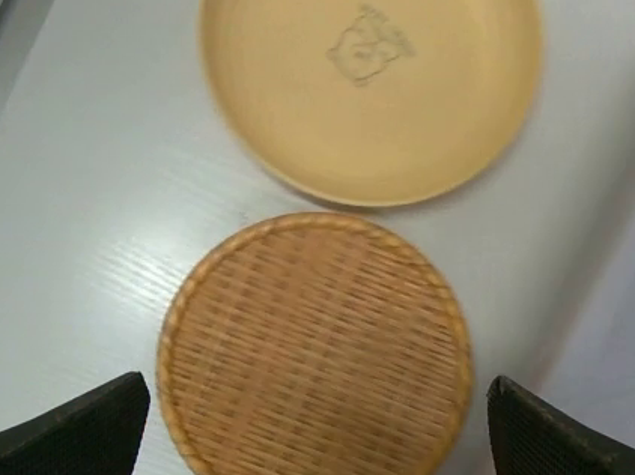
gripper goes 20 cm forward, fingertips past the round woven plate at (x=315, y=350)?
A. Yes
B. No
Answer:
A.
Which lateral direction should the end effector move to get clear of the orange-tan plate at (x=375, y=75)?
A. right
B. left
Answer:
B.
The orange-tan plate at (x=375, y=75) is the goal: which vertical direction on screen gets the round woven plate at (x=315, y=350) there?
A. down
B. up
Answer:
B.
